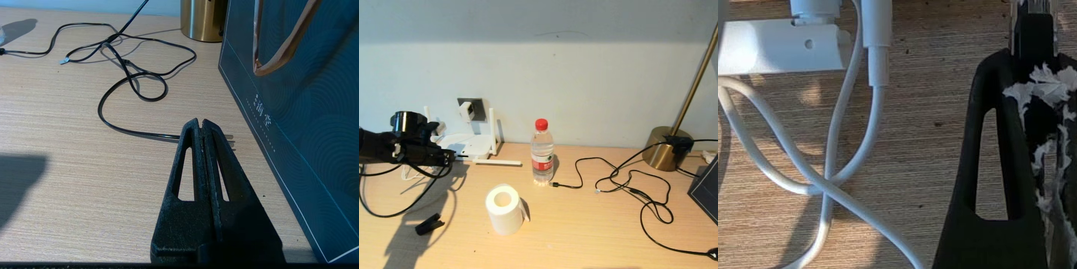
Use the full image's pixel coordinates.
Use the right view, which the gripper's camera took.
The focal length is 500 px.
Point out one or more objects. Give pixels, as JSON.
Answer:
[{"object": "clear plug", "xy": [1034, 0]}]

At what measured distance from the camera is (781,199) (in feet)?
0.549

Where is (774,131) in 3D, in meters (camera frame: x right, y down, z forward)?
(-0.033, -0.001, 0.150)

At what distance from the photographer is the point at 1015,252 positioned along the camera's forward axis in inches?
3.08

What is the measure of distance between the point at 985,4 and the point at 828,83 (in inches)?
2.14

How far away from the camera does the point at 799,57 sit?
13.7 cm

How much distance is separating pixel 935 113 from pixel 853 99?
26 mm

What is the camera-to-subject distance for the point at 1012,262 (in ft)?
0.252

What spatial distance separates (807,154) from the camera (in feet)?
0.541

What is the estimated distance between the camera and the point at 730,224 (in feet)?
0.561

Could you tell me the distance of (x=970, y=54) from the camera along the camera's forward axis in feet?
0.501

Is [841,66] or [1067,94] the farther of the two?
[841,66]

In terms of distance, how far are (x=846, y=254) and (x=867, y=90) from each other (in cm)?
5.1

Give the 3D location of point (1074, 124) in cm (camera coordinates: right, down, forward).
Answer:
(3.8, -0.2, 10.4)

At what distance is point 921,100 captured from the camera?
0.157m

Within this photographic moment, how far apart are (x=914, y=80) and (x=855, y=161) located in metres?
0.030

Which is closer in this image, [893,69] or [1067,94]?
[1067,94]

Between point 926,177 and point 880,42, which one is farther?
point 926,177
